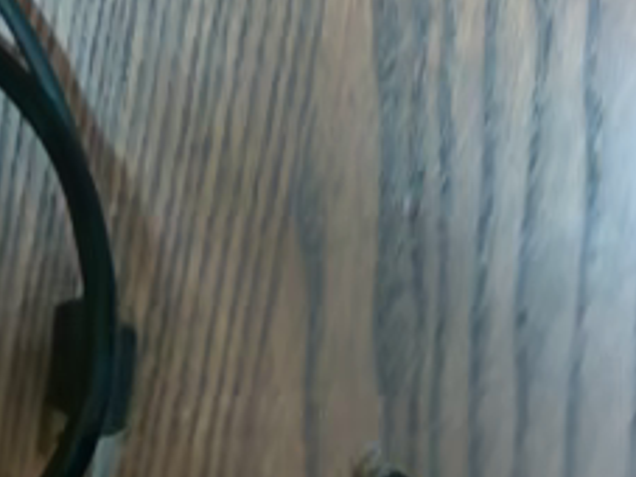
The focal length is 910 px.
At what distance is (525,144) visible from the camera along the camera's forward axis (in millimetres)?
161

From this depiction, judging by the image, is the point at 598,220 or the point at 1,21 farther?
the point at 598,220

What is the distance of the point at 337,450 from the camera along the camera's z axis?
0.540 ft

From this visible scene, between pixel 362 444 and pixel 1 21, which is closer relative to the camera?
pixel 1 21

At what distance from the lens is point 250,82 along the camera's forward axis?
15.3 centimetres

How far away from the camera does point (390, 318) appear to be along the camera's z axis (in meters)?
0.16

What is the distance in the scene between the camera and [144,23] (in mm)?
149

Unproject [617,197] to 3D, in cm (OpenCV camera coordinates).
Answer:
(4.8, -0.7, 16.5)

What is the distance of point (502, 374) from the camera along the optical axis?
0.546 feet

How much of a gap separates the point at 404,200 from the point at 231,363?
40 millimetres

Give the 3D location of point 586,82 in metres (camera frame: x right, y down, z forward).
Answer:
(0.043, -0.026, 0.161)

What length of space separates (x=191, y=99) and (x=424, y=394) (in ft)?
0.21

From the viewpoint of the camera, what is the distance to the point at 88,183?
0.13m

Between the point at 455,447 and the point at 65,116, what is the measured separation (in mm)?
88

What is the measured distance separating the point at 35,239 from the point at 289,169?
4.5 cm

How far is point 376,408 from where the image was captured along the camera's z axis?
164 mm

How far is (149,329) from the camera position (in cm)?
15.7

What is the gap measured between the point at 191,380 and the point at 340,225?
3.7 centimetres

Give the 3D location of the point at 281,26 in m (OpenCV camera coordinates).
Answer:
(-0.006, -0.035, 0.152)
